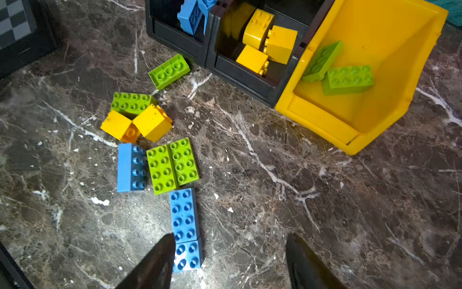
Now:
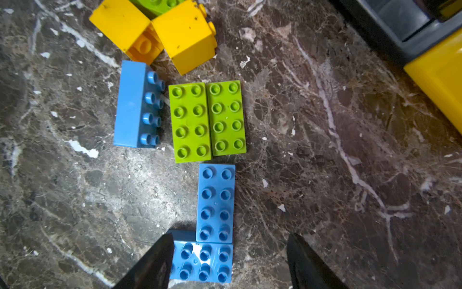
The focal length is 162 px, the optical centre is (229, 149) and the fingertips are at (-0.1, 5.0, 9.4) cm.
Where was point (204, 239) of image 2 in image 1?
[178, 240]
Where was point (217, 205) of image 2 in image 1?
[183, 216]
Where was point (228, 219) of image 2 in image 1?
[191, 223]
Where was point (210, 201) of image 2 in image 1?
[178, 214]
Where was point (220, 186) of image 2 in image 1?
[182, 203]
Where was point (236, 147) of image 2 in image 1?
[191, 177]
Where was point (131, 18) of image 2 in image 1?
[121, 122]
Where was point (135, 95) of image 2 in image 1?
[127, 160]
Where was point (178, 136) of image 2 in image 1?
[154, 178]
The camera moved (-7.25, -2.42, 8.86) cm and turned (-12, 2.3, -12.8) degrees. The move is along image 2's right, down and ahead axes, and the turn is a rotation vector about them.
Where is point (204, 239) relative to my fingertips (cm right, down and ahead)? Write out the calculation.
Match in image 1: (178, 240)
Lens distortion: small
Without the rotation = (178, 240) rotated by (12, -2.3, 12.8) degrees = (161, 188)
Shift in y = 188 - 239 = -51 px
Pixels from centre = 188 - 149 = 39 px
Depth = (focal length * move down - pixels from centre * move ahead) / shift = (162 * (-2.42) - 39 * 8.86) / (-51) = (-392.04 - 345.54) / (-51) = -737.58 / (-51) = 14.5 cm
Right of the camera ~ -2.2 cm
Down from the camera ~ 7.5 cm
From the fingertips = (right, down, depth) - fingertips = (-2.2, 7.5, 14.5) - (-0.1, 5.0, 9.4) = (-2.1, 2.5, 5.1) cm
Would the fingertips close on that exact spot? no
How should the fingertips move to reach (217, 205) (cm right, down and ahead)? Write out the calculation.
Match in image 1: (183, 216)
Lens distortion: small
Without the rotation = (183, 216) rotated by (12, -2.3, 12.8) degrees = (169, 168)
Shift in x = 169 - 217 = -48 px
Pixels from centre = 169 - 229 = -60 px
Depth = (focal length * move right - pixels from centre * move ahead) / shift = (162 * (-7.25) - (-60) * 8.86) / (-48) = (-1174.5 - (-531.6)) / (-48) = -642.9 / (-48) = 13.4 cm
Right of the camera ~ -0.9 cm
Down from the camera ~ 4.3 cm
From the fingertips = (right, down, depth) - fingertips = (-0.9, 4.3, 13.4) - (-0.1, 5.0, 9.4) = (-0.8, -0.7, 4.0) cm
Would the fingertips close on that exact spot? no
